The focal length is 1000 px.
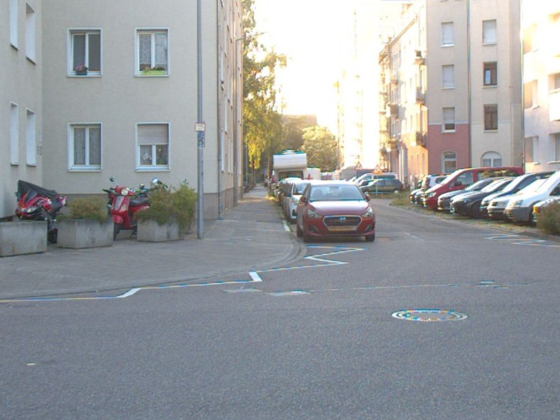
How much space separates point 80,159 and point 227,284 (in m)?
19.1

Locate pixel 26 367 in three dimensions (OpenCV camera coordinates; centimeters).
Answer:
(-205, 121, 822)

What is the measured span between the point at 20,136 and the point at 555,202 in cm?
1451

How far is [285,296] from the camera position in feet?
46.7

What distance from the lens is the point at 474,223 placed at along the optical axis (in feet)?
124

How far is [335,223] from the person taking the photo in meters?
24.7

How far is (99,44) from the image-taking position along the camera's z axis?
3449 centimetres

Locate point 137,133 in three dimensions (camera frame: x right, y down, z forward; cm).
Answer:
(-488, -250, 3429)

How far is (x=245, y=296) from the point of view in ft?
47.6

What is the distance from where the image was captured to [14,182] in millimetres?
24380

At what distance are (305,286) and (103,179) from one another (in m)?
19.7

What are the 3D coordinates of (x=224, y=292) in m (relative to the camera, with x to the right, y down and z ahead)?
(-0.84, 1.19, 15.32)

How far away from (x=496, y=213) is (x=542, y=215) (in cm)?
765

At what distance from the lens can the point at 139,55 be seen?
113 feet

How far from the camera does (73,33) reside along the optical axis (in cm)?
3414

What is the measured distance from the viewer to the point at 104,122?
112ft
